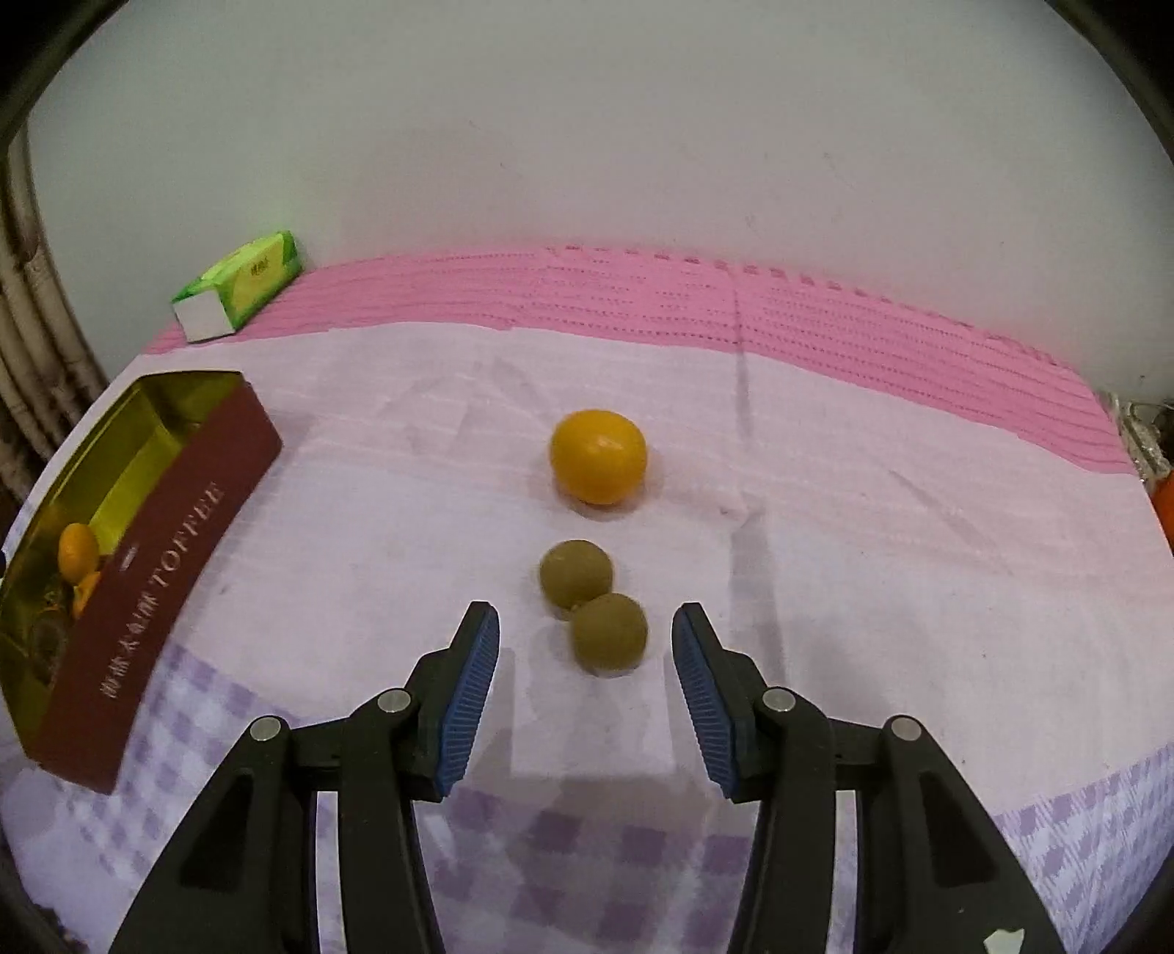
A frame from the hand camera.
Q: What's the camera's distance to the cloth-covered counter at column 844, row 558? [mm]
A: The camera sees the cloth-covered counter at column 844, row 558 at a depth of 163 mm.
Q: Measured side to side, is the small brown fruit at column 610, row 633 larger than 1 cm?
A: yep
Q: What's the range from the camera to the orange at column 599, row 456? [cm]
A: The orange at column 599, row 456 appears at a camera distance of 16.4 cm.
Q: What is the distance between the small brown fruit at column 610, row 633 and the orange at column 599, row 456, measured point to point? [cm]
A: A string stretched from the small brown fruit at column 610, row 633 to the orange at column 599, row 456 would measure 6.5 cm.
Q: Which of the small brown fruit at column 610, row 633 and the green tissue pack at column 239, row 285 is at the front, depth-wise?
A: Between the small brown fruit at column 610, row 633 and the green tissue pack at column 239, row 285, the lens is nearest to the small brown fruit.
